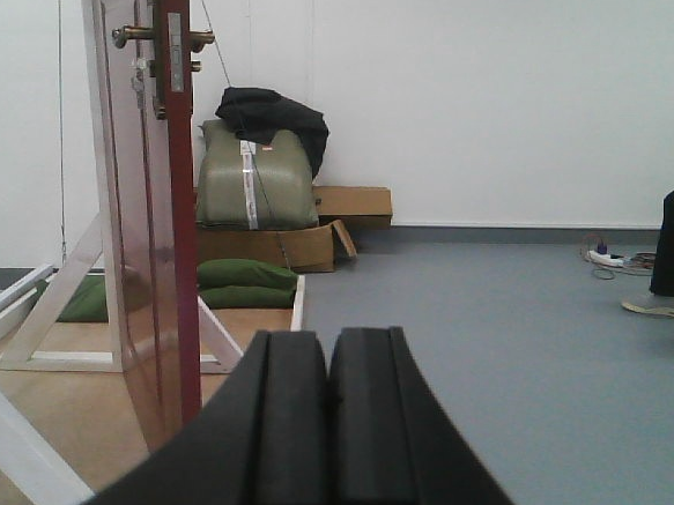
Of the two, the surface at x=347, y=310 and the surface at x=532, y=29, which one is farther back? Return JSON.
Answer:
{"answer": "surface at x=532, y=29"}
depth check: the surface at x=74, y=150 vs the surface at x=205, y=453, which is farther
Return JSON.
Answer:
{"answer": "surface at x=74, y=150"}
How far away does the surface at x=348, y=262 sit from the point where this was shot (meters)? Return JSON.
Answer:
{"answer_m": 3.12}
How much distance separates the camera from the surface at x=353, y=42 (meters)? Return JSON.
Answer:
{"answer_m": 3.14}
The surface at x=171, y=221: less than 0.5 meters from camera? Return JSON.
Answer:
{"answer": false}
